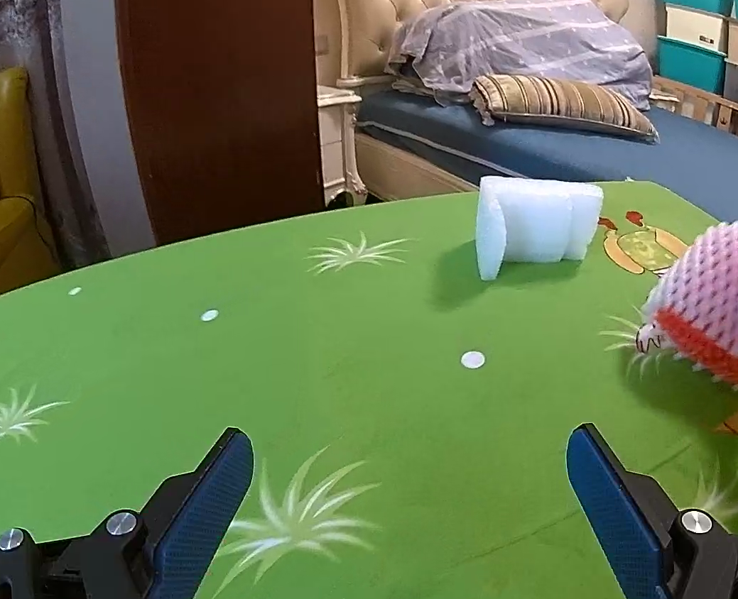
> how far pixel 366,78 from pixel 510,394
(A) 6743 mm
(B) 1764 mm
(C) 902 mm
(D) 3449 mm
B
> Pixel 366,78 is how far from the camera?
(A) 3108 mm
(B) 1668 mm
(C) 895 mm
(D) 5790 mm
B
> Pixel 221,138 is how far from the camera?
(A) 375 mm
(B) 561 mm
B
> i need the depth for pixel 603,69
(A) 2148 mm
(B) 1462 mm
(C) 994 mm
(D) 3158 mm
B
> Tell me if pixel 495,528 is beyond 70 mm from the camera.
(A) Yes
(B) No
A
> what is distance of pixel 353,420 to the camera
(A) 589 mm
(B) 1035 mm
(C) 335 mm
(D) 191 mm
D
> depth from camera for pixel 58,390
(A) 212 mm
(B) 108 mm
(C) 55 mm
A
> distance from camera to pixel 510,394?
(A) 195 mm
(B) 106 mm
A
